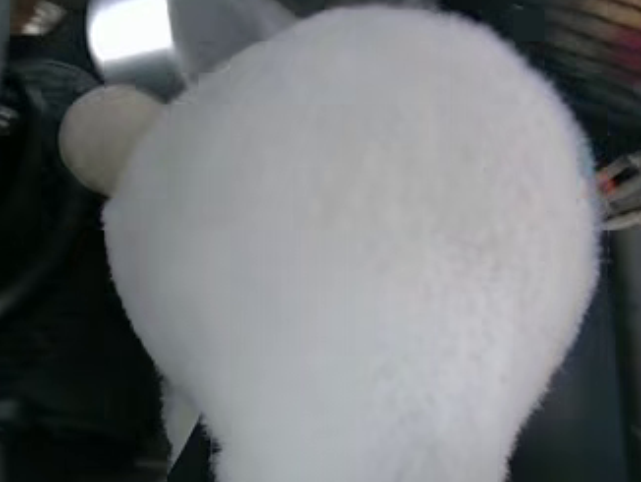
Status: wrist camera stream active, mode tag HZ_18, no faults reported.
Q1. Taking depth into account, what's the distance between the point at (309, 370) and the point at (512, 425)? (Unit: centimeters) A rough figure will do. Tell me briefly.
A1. About 2 cm.

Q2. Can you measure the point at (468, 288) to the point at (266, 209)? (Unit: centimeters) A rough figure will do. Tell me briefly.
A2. Looks like 2 cm.

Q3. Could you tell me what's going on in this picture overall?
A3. A white, fluffy object fills most of the view, with a small pale round piece beside it on the left. Behind it are a shiny silvery item at the top left and mostly dark, blurry surroundings. Some blurred striped or ridged items show in the top right corner.

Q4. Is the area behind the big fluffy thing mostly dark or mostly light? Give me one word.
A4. Dark

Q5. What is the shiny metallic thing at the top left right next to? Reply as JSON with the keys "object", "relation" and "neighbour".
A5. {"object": "shiny metallic thing", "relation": "next to", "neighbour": "white fluffy object"}

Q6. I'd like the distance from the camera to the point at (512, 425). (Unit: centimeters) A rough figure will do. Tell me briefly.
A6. Close to 6 cm.

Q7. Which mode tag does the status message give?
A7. The status message gives the mode tag HZ_18.

